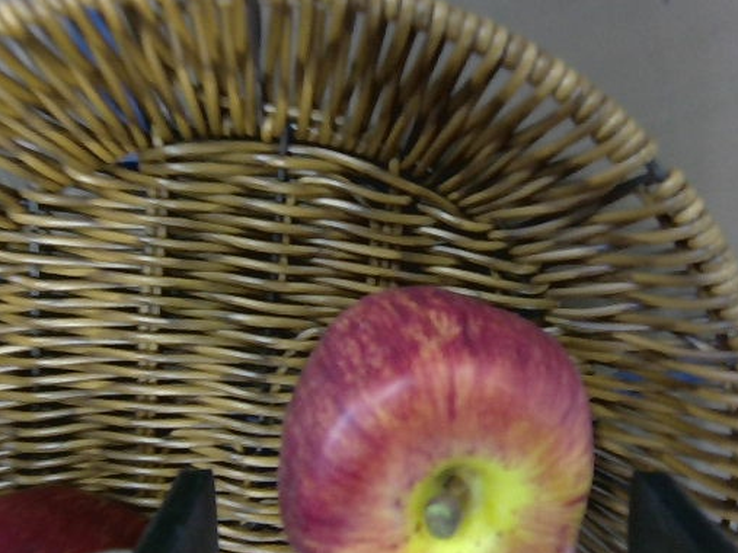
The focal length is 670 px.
The surface at 304,182 from the surface at 104,450, distance? Roughly is fine.
Straight line: 9 cm.

Straight-line distance, the surface at 147,339 to the surface at 191,268? Roughly is fine.
My estimate is 2 cm.

Nearer to camera: the surface at 616,437, or the surface at 201,531?
The surface at 201,531 is nearer.

What's the z-distance of the surface at 267,121 from the camera? Roughly is fine.
The surface at 267,121 sits about 16 cm away.

camera to the surface at 104,450 distance pls
Roughly is fine.
19 cm or so.

What depth does the camera see the surface at 191,268 at? Roughly is fine.
The surface at 191,268 sits about 17 cm away.

